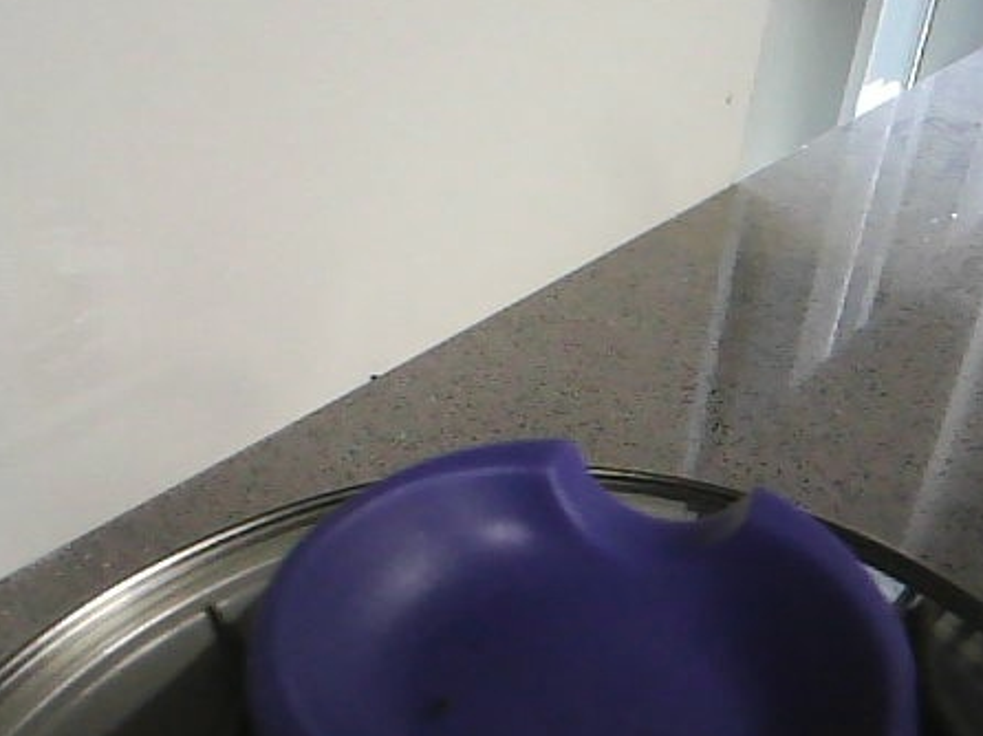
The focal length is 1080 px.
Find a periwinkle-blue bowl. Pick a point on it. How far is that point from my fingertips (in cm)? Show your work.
Where the fingertips would meet: pixel (579, 672), depth: about 11.6 cm
Periwinkle-blue bowl: pixel (554, 710), depth: about 10.4 cm
Ahead = object depth - fingertip depth = 10.4 - 11.6 = -1.2 cm
Right of the fingertips: about -0.2 cm
Down from the fingertips: about 0.0 cm
Distance = sqrt(ahead^2 + right^2 + down^2) = sqrt((-1.2)^2 + (-0.2)^2 + 0.0^2) = 1.2 cm
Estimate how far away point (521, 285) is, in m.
0.562
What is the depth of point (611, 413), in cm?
49.5
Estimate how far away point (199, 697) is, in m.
0.094
